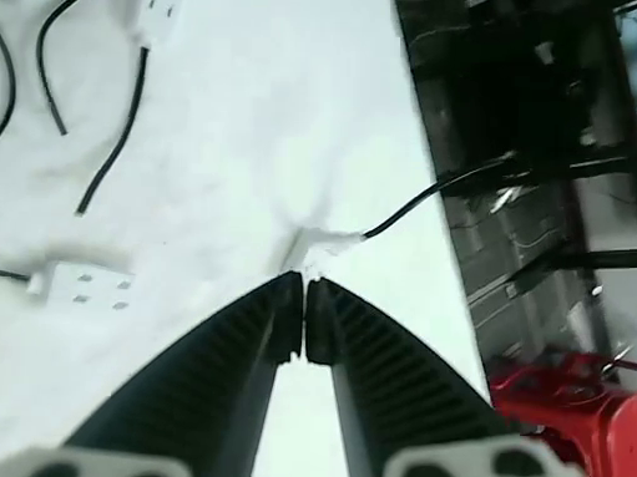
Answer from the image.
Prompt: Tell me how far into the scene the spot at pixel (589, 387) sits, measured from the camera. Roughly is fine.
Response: 60 inches

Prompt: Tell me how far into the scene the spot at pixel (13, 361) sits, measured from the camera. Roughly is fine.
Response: 12 inches

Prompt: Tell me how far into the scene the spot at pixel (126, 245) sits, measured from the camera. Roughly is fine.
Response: 13 inches

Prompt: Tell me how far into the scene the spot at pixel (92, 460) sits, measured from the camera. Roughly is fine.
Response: 3 inches

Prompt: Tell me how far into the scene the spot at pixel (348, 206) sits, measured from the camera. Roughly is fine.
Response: 18 inches

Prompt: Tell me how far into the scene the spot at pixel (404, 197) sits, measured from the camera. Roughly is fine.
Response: 19 inches

